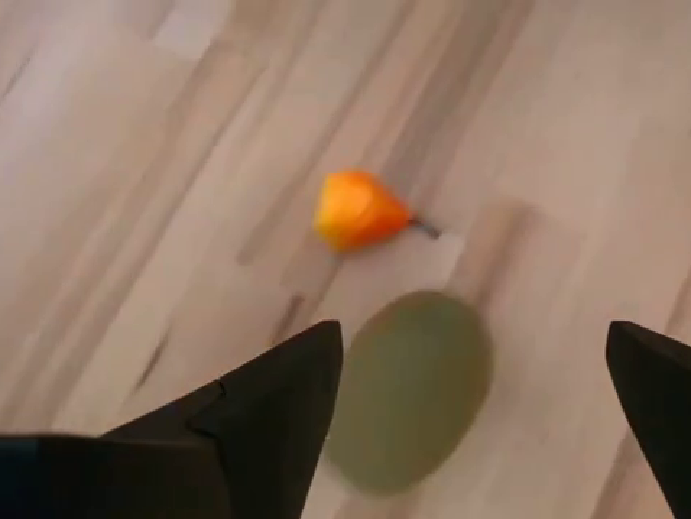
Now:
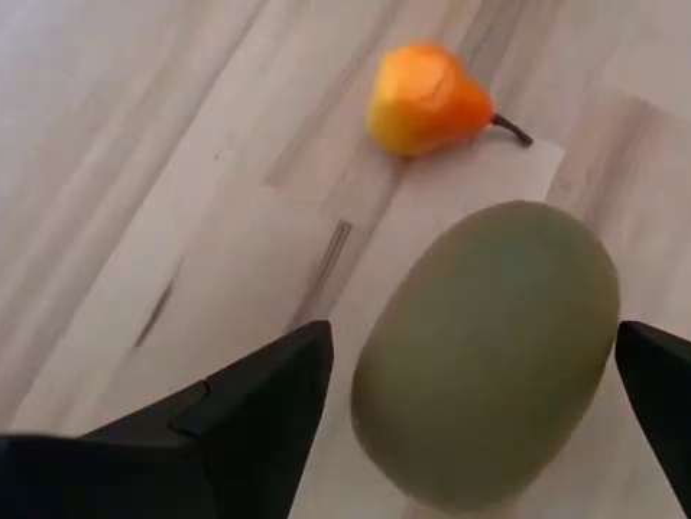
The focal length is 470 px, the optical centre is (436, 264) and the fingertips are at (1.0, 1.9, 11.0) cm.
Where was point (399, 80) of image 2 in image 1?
[335, 208]
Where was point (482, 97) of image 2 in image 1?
[400, 210]
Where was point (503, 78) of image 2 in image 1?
[423, 180]
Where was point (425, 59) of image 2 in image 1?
[355, 189]
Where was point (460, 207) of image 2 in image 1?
[387, 288]
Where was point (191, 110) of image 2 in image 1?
[174, 205]
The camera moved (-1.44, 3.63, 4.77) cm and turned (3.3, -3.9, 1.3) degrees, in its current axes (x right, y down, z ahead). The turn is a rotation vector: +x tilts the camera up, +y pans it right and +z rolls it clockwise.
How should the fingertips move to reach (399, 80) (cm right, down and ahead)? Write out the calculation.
In image 1: (335, 208)
Lens distortion: small
Corrected for the turn = (335, 208) rotated by (-3.3, 3.9, -1.3) degrees = (368, 238)
Disparity in y = 238 - 80 = 158 px
Pixels from centre = 238 - 264 = -26 px
Depth = (focal length · move down - pixels from centre · move ahead) / disparity = (470 · 3.63 - (-26) · 4.77) / 158 = (1706.1 - (-124.02)) / 158 = 1830.12 / 158 = 11.6 cm
Right of the camera = (x - centre x) · depth / focal length = (399 - 436) · 11.6 / 470 = -0.9 cm
Down from the camera = (y - centre y) · depth / focal length = (80 - 264) · 11.6 / 470 = -4.5 cm
Offset = (right, down, depth) - fingertips = (-0.9, -4.5, 11.6) - (1.0, 1.9, 11.0) = (-1.9, -6.4, 0.6) cm
Between the fingers? no
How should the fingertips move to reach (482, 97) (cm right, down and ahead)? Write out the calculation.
In image 1: (400, 210)
Lens distortion: small
Corrected for the turn = (400, 210) rotated by (-3.3, 3.9, -1.3) degrees = (431, 238)
Disparity in y = 238 - 97 = 141 px
Pixels from centre = 238 - 264 = -26 px
Depth = (focal length · move down - pixels from centre · move ahead) / disparity = (470 · 3.63 - (-26) · 4.77) / 141 = (1706.1 - (-124.02)) / 141 = 1830.12 / 141 = 13.0 cm
Right of the camera = (x - centre x) · depth / focal length = (482 - 436) · 13.0 / 470 = 1.3 cm
Down from the camera = (y - centre y) · depth / focal length = (97 - 264) · 13.0 / 470 = -4.6 cm
Offset = (right, down, depth) - fingertips = (1.3, -4.6, 13.0) - (1.0, 1.9, 11.0) = (0.3, -6.5, 2.0) cm
Between the fingers? no
